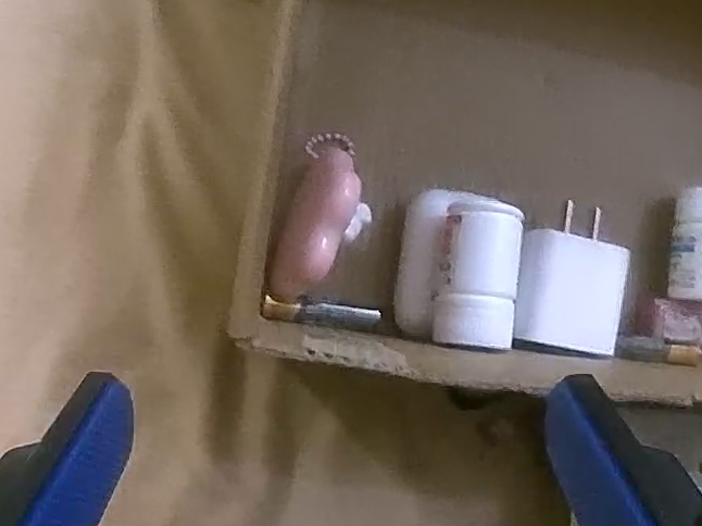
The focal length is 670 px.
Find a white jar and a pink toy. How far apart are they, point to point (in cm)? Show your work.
White jar: at (478, 272), depth ~ 21.1 cm
Pink toy: at (314, 222), depth ~ 22.2 cm
Gap in the image plane ~ 5.5 cm
Depth gap = 22.2 - 21.1 = 1.1 cm
Distance = sqrt(gap in the image plane**2 + depth gap**2) = sqrt(5.5**2 + 1.1**2) = 5.6 cm
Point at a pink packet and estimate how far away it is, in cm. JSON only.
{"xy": [678, 318], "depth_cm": 24.9}
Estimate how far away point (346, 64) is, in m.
0.262
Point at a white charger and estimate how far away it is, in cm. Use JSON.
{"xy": [569, 292], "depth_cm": 23.3}
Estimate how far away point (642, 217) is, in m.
0.266
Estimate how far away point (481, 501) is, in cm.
22.1
